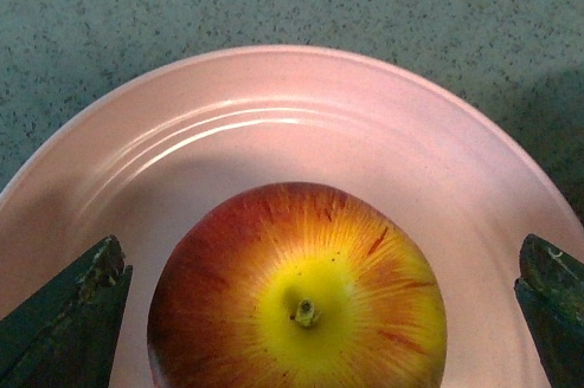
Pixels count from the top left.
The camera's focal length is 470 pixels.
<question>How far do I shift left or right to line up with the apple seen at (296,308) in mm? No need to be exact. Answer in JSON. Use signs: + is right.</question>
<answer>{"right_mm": -4}</answer>
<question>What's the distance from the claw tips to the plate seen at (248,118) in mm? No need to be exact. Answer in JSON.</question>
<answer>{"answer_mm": 87}</answer>
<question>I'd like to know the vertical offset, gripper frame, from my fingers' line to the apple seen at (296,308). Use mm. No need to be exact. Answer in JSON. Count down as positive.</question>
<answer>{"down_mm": 7}</answer>
